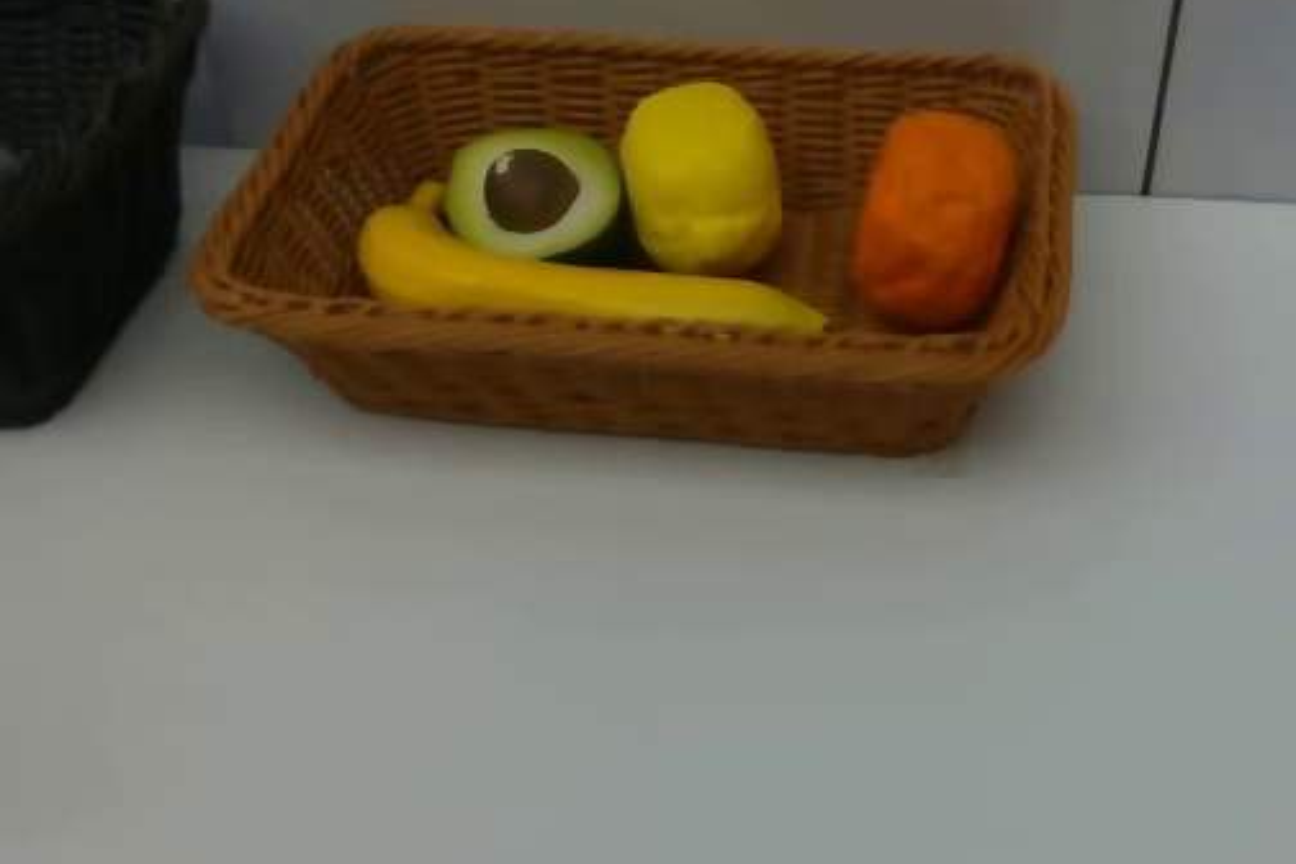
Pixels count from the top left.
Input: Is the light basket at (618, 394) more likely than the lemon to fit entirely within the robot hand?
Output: No.
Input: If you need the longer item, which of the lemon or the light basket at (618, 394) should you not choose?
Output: The lemon.
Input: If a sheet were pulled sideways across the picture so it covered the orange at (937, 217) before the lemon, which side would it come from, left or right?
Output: Right.
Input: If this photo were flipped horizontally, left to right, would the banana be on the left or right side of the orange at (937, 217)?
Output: Right.
